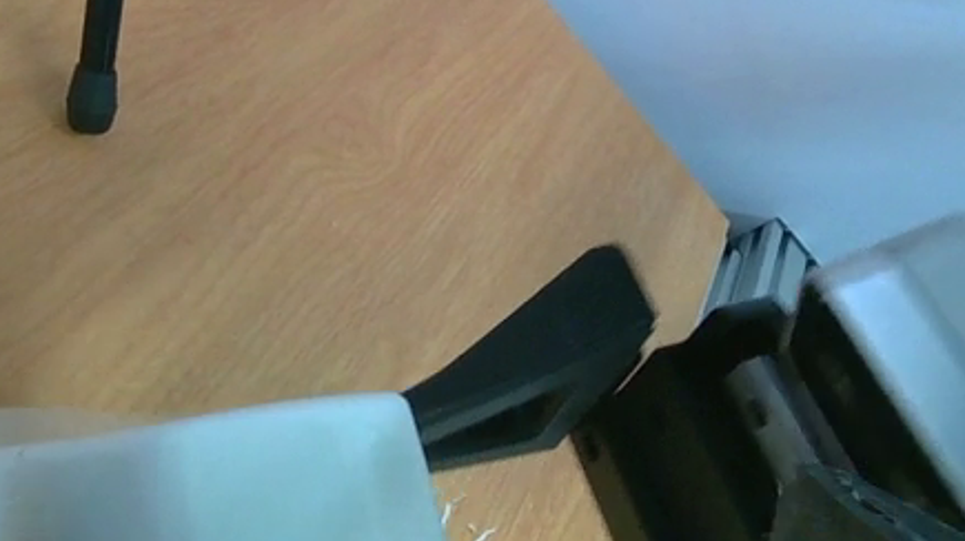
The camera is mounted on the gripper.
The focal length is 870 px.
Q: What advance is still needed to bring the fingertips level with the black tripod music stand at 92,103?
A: 9.1in
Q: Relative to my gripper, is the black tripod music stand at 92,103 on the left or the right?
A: Left
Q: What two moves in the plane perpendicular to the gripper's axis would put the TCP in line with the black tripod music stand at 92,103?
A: 4.1in left, 1.3in down
